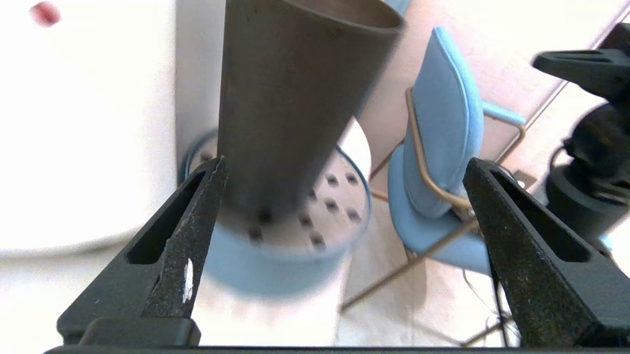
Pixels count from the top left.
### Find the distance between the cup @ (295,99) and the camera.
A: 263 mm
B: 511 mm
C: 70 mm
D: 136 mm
D

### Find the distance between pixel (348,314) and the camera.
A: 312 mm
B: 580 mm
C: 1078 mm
C

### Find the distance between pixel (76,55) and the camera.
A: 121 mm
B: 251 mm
A

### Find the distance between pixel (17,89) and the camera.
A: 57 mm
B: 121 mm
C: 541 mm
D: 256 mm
B

